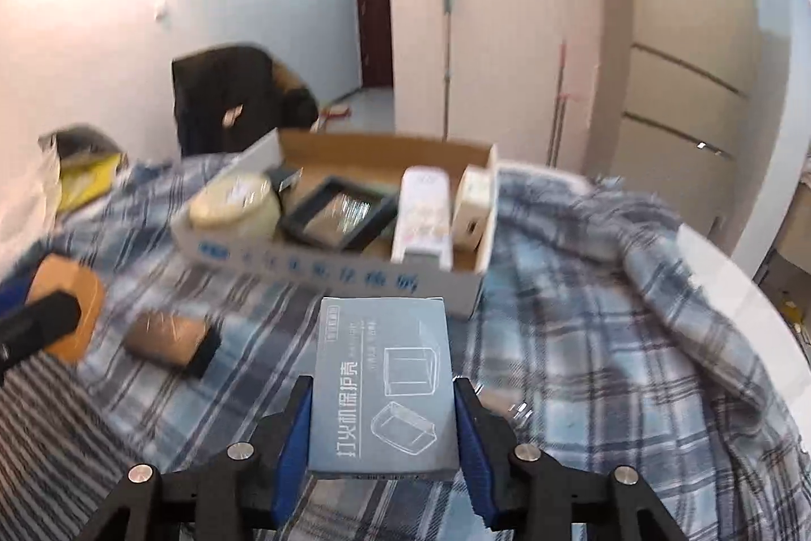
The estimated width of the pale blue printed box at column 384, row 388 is 4.6 cm.
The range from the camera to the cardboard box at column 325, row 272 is 22.0 cm.
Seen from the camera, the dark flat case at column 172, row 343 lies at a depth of 18.6 cm.
